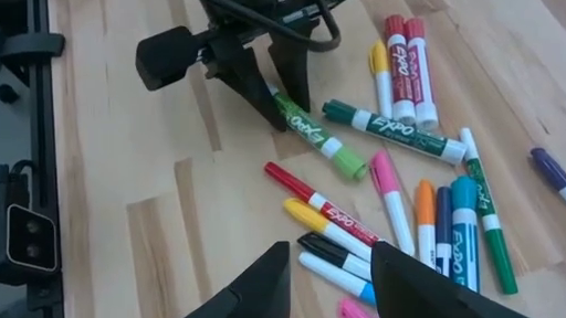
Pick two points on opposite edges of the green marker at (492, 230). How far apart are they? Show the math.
True size ≈ 13.5 cm
Edge pixels: (462, 129), (512, 293)
Size in the image = √((512 − 462)² + (293 − 129)²) = 171 px
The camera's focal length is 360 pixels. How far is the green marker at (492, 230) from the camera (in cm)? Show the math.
Depth = focal length × true size ÷ size in the image = 360 × 13.5 ÷ 171 = 28.4 cm
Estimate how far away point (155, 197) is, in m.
0.295
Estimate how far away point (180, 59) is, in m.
0.256
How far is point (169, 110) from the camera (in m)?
0.329
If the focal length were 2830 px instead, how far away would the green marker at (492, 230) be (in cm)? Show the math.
Depth = focal length × true size ÷ size in the image = 2830 × 13.5 ÷ 171 = 223.4 cm
